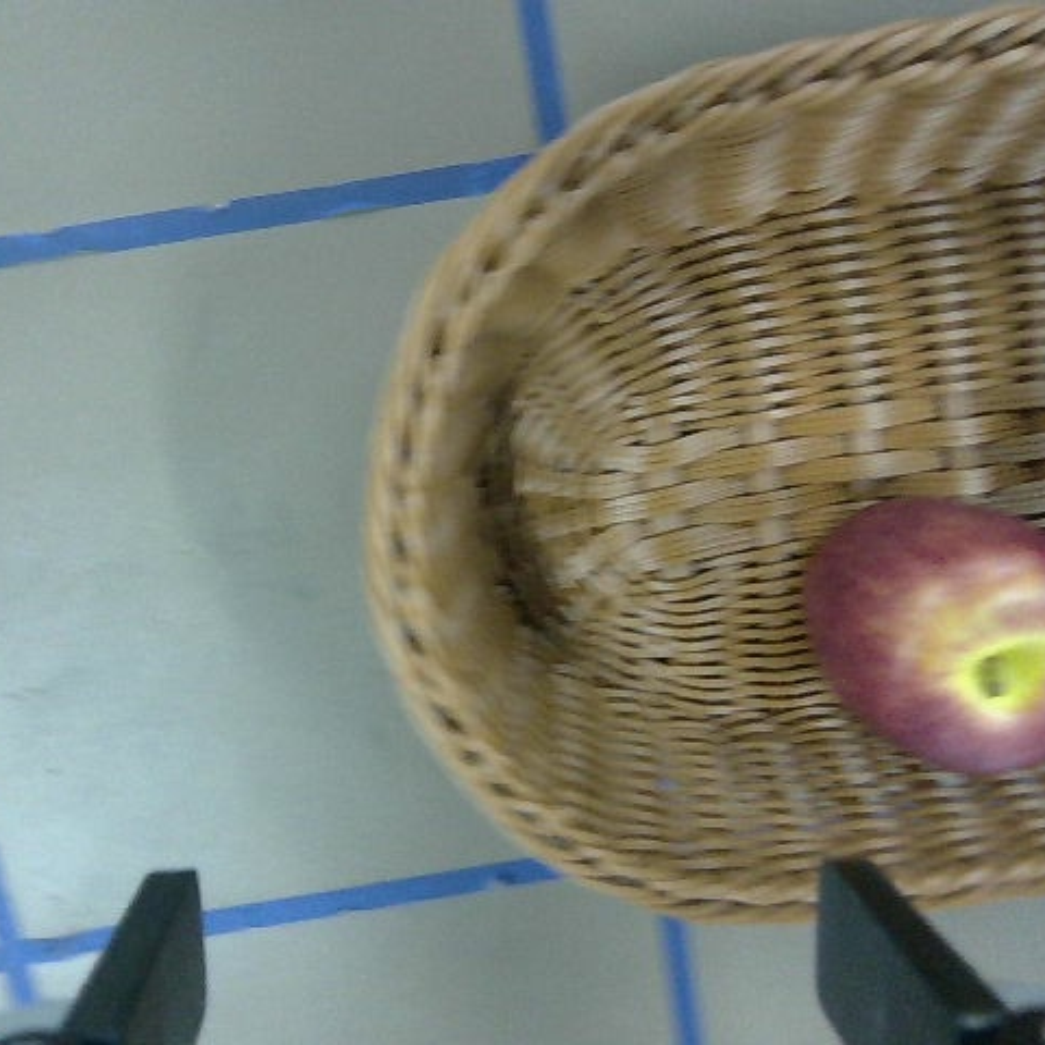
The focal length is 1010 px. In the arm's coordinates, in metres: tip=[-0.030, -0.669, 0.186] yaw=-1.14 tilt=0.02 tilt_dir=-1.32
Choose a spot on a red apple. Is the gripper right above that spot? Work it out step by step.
Red apple: pixel (963, 630)
Going straight down, the gripper lands at: (465, 682)
Offset right in the image ≈ 0.135 m
Offset up in the image ≈ 0.013 m
Image right, in the arm's axes = (cos(yaw), sin(yaw)) = (cos(-1.14), sin(-1.14)) = (0.418, -0.909)
Image up, in the arm's axes = (-sin(yaw), cos(yaw)) = (0.909, 0.418)
Move = offset right × image right + offset up × image up = 0.135 × (0.418, -0.909) + 0.013 × (0.909, 0.418) = (0.068, -0.117) m
Goal = tip + move = (-0.030, -0.669) + (0.068, -0.117) = (0.038, -0.786) m
Length of the move = √(0.068² + (-0.117)²) = 0.135 m
Lined up (within 0.02 m)? 0.135 ≥ 0.02, so no
